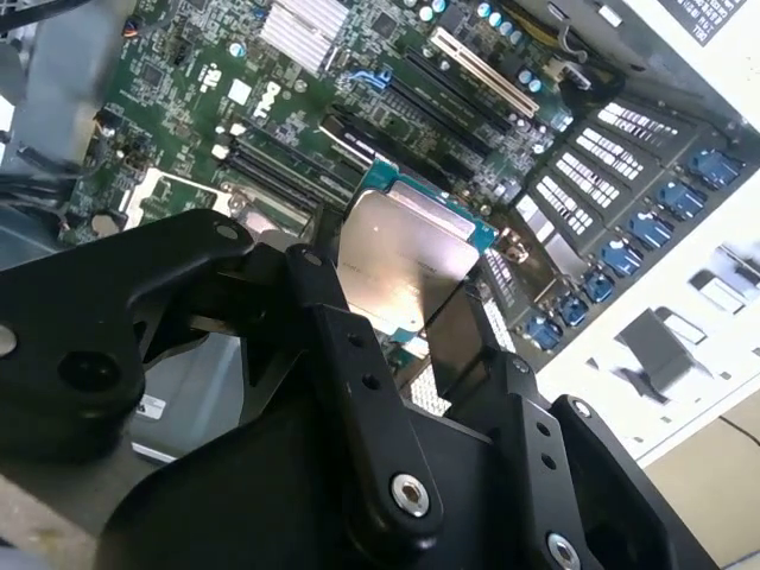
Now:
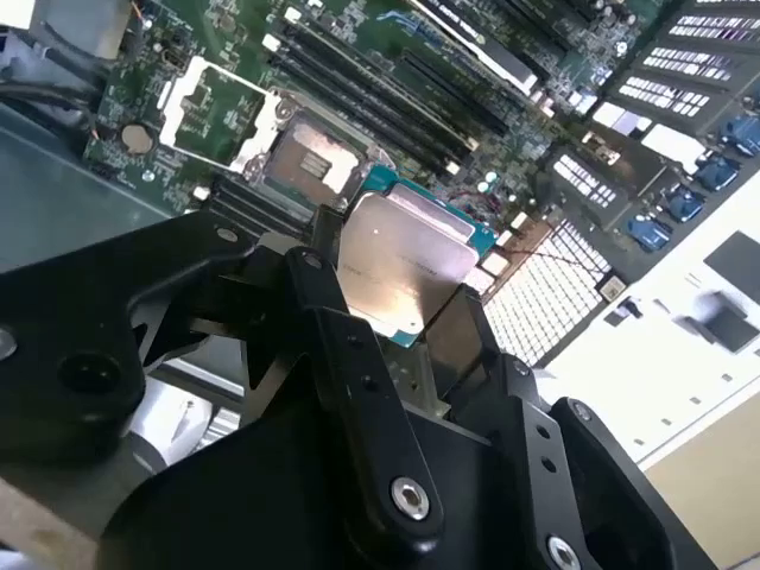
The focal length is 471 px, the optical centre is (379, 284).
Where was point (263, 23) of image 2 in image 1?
[213, 132]
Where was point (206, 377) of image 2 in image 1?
[155, 455]
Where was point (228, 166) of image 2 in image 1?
hidden
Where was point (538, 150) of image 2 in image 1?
hidden
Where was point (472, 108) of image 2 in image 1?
hidden
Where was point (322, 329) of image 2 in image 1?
on the gripper
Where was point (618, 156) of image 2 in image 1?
[526, 255]
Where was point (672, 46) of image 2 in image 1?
[577, 156]
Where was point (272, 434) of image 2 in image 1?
on the gripper
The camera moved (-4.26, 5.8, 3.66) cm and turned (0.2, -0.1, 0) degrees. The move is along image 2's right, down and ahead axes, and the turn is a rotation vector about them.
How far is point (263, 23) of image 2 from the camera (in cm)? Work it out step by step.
Same point in image 1: (213, 132)
Lens distortion: small
With the camera's turn undone = (213, 132) rotated by (-0.2, 0.1, 0) degrees = (214, 134)
Shift in y = 134 - 23 = 111 px
Pixels from centre = 134 - 284 = -150 px
Depth = (focal length × move down - pixels from centre × move ahead) / shift = (471 × 5.8 - (-150) × 3.66) / 111 = (2731.8 - (-549)) / 111 = 3280.8 / 111 = 29.6 cm
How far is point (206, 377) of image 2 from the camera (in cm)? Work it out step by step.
Same point in image 1: (155, 455)
Lens distortion: small
With the camera's turn undone = (155, 455) rotated by (-0.2, 0.1, 0) degrees = (156, 457)
Shift in y = 457 - 377 = 80 px
Pixels from centre = 457 - 284 = 173 px
Depth = (focal length × move down - pixels from centre × move ahead) / shift = (471 × 5.8 - 173 × 3.66) / 80 = (2731.8 - 633.18) / 80 = 2098.62 / 80 = 26.2 cm
